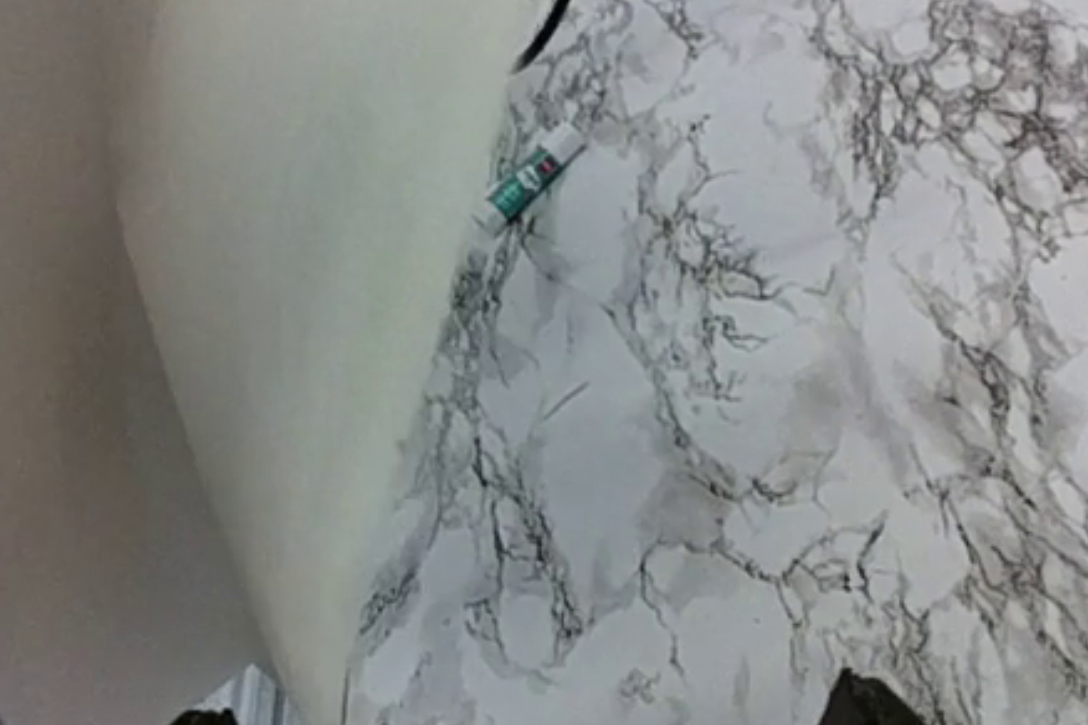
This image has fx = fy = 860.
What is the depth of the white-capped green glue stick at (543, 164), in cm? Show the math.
True size ≈ 8.2 cm
Endpoints: (484, 224), (577, 131)
Size in the image = √((577 - 484)² + (224 - 131)²) = 132 px
Distance = focal length · true size / size in the image = 860 · 8.2 / 132 = 53.4 cm
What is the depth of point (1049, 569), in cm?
25.2
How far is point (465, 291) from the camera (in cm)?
50.5
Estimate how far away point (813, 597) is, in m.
0.297
